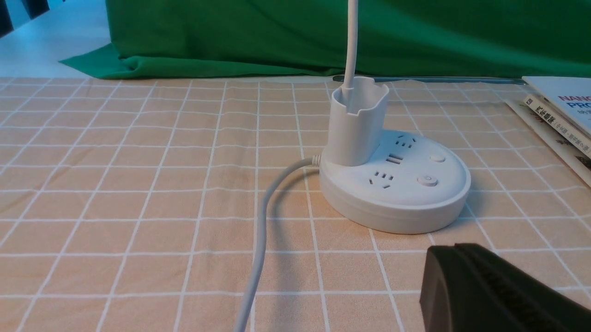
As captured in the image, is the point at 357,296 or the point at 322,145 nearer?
the point at 357,296

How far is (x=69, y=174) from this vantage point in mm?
383

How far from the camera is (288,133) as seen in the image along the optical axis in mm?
471

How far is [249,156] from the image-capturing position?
1.399 feet

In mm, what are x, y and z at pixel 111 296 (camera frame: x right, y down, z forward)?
(-122, 83, 275)

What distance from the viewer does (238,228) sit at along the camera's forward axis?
1.101 feet

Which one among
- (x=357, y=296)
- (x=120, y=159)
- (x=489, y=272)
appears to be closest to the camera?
(x=489, y=272)

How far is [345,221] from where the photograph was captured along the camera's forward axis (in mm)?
349

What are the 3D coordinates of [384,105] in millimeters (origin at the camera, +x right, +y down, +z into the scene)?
(70, -53, 334)

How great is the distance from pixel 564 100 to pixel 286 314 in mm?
399

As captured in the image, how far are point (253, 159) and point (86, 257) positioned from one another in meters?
0.18

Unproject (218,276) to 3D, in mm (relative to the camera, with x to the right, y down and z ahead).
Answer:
(-56, 75, 294)

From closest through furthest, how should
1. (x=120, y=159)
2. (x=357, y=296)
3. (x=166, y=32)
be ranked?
(x=357, y=296)
(x=120, y=159)
(x=166, y=32)

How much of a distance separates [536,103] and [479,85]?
126 millimetres

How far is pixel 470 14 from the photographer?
0.56 metres

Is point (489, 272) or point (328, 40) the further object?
point (328, 40)

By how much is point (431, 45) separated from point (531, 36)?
14.5cm

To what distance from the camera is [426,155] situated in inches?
14.42

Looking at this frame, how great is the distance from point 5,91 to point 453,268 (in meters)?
0.58

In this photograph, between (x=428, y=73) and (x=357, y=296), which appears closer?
(x=357, y=296)

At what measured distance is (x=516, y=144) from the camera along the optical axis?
471 mm

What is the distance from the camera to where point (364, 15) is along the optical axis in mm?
543

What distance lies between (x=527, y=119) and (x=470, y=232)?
0.783 feet
